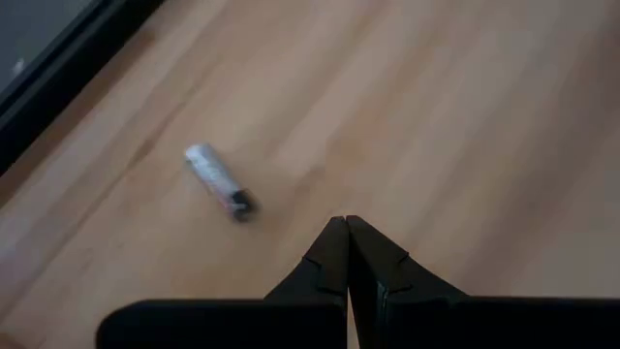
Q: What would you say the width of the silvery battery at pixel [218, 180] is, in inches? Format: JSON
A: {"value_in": 0.6}
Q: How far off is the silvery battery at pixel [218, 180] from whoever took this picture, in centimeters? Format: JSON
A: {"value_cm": 17.9}
